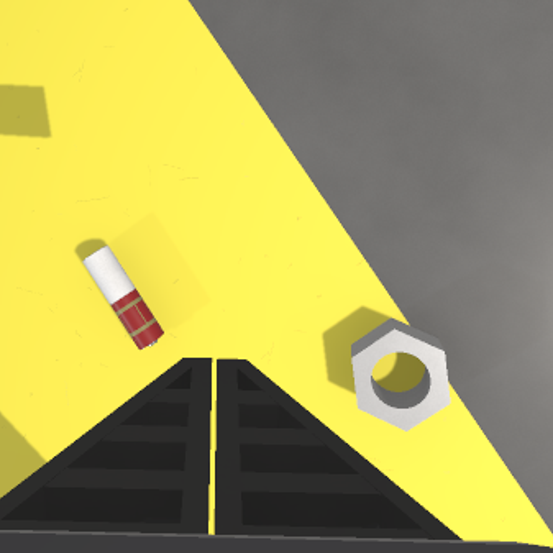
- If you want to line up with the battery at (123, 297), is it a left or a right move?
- Left
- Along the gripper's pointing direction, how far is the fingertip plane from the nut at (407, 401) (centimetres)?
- 15.1 centimetres
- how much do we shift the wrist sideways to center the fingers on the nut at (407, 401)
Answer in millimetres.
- 83 millimetres right
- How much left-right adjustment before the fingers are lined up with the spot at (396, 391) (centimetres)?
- 8.1 centimetres right
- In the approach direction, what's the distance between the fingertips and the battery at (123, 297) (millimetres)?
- 183 millimetres
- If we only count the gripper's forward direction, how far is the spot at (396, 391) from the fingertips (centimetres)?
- 16.3 centimetres
